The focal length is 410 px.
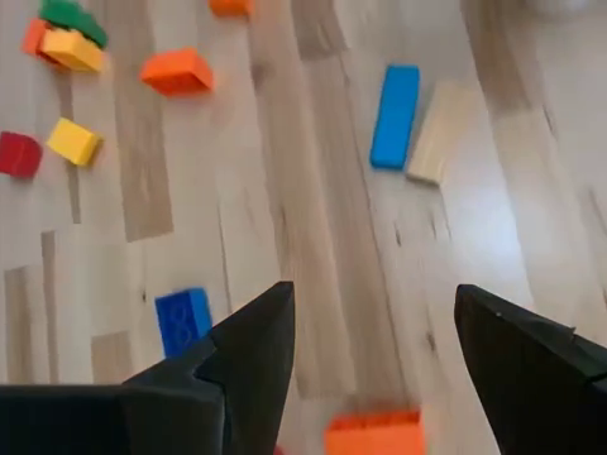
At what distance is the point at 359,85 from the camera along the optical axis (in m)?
0.32

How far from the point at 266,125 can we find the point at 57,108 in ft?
0.71

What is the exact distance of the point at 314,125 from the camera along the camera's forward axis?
33.1 cm

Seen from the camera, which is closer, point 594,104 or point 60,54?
point 594,104

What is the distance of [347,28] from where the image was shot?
0.33 meters

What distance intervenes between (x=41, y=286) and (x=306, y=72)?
30.3cm

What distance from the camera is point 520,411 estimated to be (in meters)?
0.07

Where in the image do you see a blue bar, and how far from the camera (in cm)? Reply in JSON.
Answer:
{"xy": [396, 116], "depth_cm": 29.8}

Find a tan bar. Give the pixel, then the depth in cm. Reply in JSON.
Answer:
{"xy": [436, 133], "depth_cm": 29.9}

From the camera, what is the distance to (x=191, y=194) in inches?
13.98

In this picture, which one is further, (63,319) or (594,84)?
(63,319)

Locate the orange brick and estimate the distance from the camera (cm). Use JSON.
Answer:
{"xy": [371, 434], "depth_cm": 25.6}

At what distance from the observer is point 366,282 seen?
0.988 feet

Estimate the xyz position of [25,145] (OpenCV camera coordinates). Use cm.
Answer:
(-25.0, -7.4, 39.2)

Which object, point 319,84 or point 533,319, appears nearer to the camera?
point 533,319

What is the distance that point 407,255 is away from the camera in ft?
0.97

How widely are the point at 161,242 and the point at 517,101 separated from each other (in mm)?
303

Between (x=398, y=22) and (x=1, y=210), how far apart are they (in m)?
0.40

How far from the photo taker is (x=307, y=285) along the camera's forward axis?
0.31 meters

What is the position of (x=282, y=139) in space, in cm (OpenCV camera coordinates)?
(-1.6, -7.2, 33.7)
